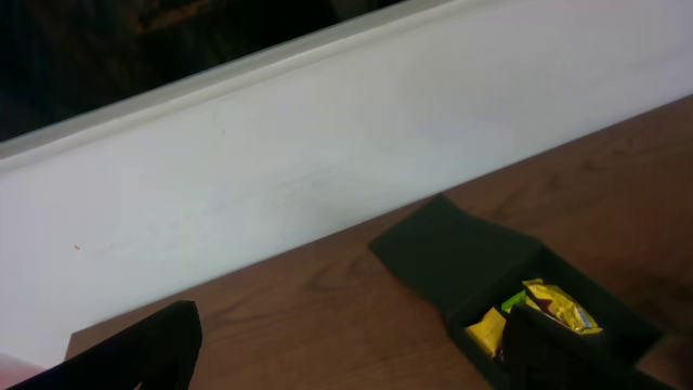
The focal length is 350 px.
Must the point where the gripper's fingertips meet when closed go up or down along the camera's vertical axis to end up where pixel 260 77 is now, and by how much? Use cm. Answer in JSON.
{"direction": "up", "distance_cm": 22.1}

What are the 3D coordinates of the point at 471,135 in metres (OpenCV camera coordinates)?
(0.256, -0.124, 0.732)

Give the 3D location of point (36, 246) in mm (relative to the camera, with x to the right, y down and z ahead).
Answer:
(-580, 95, 645)

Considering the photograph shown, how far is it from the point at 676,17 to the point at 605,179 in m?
0.338

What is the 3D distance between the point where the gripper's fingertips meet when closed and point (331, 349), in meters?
0.557

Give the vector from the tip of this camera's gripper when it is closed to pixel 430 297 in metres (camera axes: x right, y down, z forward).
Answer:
(0.132, 0.130, 0.469)

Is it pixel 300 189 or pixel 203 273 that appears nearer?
pixel 300 189

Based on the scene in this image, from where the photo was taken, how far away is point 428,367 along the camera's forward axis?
54.7 centimetres

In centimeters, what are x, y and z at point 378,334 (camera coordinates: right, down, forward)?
(5.0, 23.7, 60.1)

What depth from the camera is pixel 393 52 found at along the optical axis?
59.1 cm

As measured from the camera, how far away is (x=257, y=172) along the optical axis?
26.09 inches

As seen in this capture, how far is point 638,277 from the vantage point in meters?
0.563

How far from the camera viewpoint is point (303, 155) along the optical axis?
66.7 cm

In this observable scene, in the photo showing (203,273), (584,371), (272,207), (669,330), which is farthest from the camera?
(203,273)

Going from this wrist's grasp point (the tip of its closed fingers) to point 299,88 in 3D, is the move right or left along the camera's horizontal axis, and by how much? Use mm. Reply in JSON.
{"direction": "left", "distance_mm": 82}

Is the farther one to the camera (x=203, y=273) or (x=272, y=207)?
(x=203, y=273)

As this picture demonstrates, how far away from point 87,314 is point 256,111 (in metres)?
0.609

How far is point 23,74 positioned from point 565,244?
1.446 m

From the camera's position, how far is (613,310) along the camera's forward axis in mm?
484

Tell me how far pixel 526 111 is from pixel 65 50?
4.046ft

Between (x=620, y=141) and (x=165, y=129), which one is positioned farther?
(x=620, y=141)

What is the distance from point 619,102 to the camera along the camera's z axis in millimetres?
777

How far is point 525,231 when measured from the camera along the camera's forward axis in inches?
26.27

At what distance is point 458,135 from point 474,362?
0.426m

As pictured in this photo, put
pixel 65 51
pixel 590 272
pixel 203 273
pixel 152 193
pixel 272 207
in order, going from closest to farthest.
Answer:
pixel 590 272 < pixel 152 193 < pixel 272 207 < pixel 203 273 < pixel 65 51

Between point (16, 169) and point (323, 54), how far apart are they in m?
0.525

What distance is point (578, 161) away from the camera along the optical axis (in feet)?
2.451
